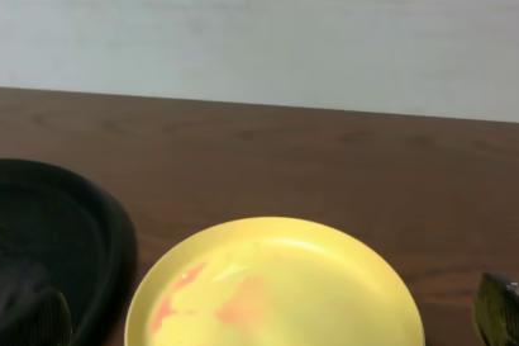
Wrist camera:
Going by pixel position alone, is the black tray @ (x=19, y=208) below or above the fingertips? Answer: Above.
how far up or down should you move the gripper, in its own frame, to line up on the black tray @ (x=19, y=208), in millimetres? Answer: Down 133 millimetres.
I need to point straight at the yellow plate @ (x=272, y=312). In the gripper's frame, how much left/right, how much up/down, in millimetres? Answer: Right 8 millimetres, down 142 millimetres.
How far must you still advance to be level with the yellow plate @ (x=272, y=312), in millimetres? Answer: 147 millimetres.
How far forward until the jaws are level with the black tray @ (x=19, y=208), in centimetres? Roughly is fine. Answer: 27 centimetres.
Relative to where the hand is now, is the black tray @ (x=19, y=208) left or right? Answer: Left.
